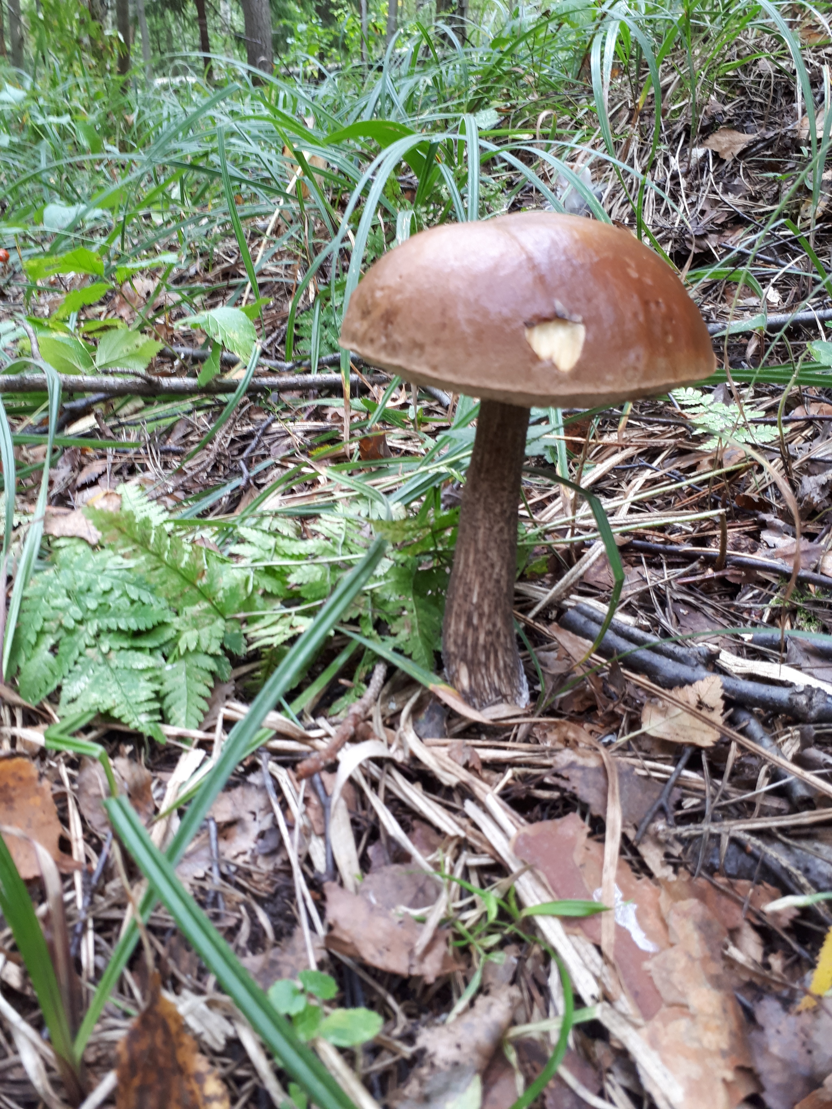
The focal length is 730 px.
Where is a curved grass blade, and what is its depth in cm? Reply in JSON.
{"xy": [605, 539], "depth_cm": 21.9}
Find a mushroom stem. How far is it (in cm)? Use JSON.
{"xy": [488, 564], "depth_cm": 23.7}
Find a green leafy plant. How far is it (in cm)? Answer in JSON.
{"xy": [131, 621], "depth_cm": 22.3}
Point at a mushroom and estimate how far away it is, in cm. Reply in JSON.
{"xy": [517, 362], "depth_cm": 17.3}
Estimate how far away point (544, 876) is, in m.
0.19
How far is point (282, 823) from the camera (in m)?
0.20
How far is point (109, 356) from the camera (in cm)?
32.4
